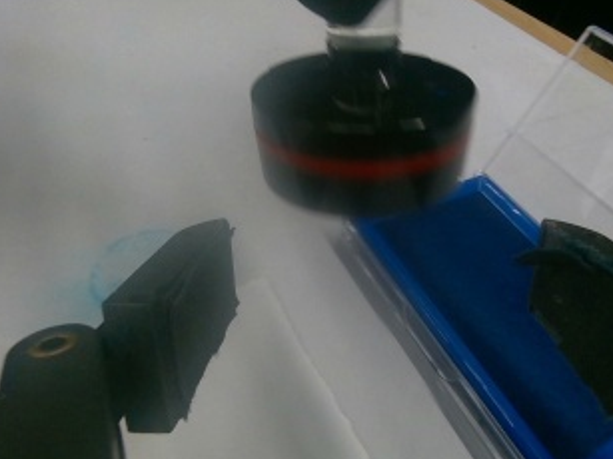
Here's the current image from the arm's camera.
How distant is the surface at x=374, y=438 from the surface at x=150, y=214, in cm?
14.0 cm
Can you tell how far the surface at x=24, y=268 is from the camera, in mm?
187 mm
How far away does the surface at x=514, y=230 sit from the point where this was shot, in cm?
19.8 cm
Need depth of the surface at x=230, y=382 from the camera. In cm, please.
15.8 cm
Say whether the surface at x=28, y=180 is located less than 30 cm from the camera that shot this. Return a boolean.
true
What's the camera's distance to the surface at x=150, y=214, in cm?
21.1 cm
